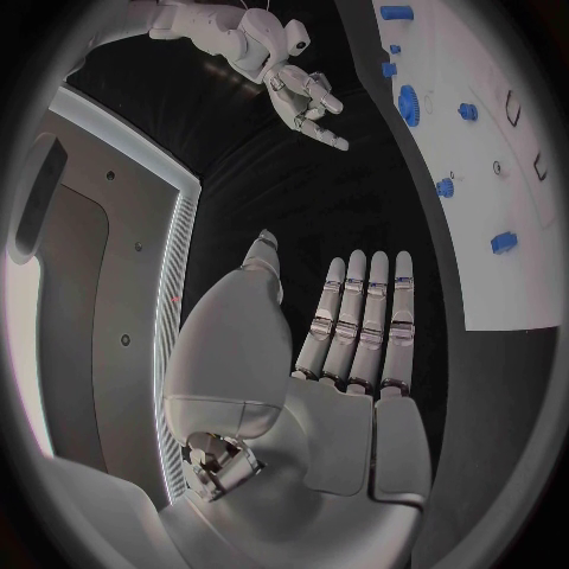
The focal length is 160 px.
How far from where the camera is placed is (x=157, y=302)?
3.520 feet

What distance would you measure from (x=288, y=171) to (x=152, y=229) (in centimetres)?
122.3

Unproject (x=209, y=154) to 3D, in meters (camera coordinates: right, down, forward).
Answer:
(-0.753, -0.981, 1.234)

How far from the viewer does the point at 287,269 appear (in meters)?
0.71

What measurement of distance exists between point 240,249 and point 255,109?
3.028 ft

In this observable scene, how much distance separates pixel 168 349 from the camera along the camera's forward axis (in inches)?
42.36

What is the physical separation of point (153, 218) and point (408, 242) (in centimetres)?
176.3

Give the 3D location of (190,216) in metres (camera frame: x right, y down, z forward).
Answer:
(-0.942, -0.516, 1.326)

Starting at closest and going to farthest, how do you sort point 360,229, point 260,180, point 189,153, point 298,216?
1. point 360,229
2. point 298,216
3. point 260,180
4. point 189,153

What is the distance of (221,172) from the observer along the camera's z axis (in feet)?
4.04

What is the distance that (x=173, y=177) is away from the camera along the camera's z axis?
118.8cm

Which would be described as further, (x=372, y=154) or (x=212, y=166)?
(x=212, y=166)

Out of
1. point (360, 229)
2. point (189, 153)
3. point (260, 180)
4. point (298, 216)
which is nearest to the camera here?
point (360, 229)

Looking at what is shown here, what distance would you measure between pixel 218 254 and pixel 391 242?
97.9 cm

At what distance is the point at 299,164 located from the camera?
2.567ft

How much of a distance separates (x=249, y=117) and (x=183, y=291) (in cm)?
128.7

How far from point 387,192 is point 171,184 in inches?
67.67

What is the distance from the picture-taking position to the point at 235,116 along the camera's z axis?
97.7cm

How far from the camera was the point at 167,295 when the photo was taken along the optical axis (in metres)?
1.13

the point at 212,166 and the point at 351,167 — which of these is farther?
the point at 212,166

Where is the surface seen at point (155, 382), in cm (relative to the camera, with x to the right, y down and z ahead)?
(-107.9, 64.9, 93.9)

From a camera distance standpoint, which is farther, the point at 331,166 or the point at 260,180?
the point at 260,180

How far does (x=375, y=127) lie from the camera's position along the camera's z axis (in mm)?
591
